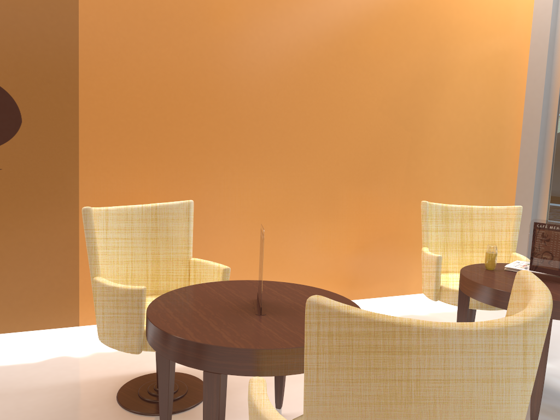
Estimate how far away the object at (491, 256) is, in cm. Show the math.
Edge pixels: (491, 245), (489, 270)
Real size ≈ 14.9 cm
Size in pixels = √((491 - 489)² + (270 - 245)²) = 25 px
Focal length ≈ 480 px
Distance = focal length · real size / size in pixels = 480 · 14.9 / 25 = 286.1 cm
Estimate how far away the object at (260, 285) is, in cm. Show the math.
Edge pixels: (260, 227), (262, 315)
Real size ≈ 35.9 cm
Size in pixels = √((262 - 260)² + (315 - 227)²) = 88 px
Distance = focal length · real size / size in pixels = 480 · 35.9 / 88 = 195.8 cm
